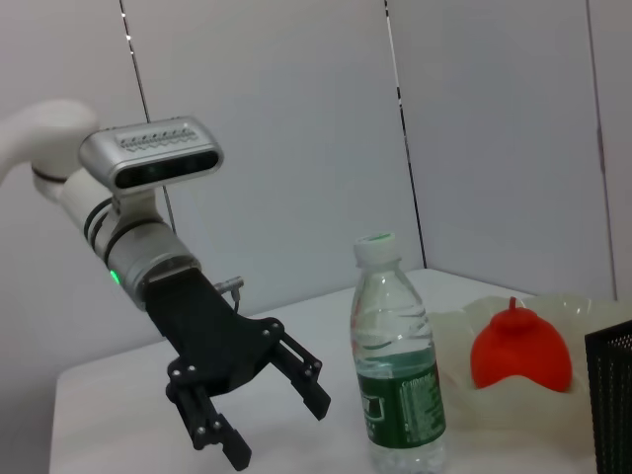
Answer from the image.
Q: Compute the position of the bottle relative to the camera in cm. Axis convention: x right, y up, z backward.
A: 4.8, -6.7, -41.4
